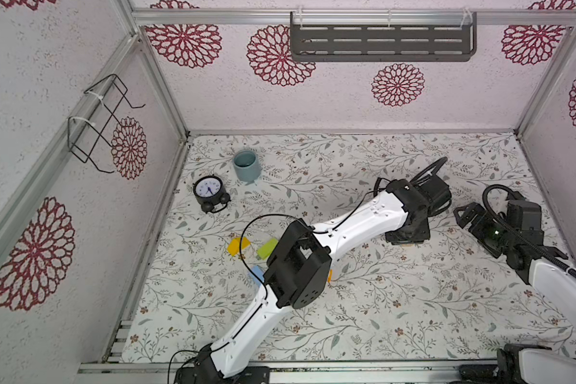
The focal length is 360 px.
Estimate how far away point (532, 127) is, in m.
1.238
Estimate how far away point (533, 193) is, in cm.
108.5
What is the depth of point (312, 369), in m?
0.789
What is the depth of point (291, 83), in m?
1.138
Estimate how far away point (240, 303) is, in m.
0.870
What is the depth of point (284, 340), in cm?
81.9
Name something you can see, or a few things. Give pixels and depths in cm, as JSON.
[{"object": "black alarm clock", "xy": [209, 191], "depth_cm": 105.0}, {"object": "teal ceramic cup", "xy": [247, 167], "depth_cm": 106.4}]
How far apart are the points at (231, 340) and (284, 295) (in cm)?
14.6
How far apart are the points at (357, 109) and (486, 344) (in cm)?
78.0
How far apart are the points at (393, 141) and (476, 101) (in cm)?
30.6
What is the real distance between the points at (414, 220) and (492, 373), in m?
0.401
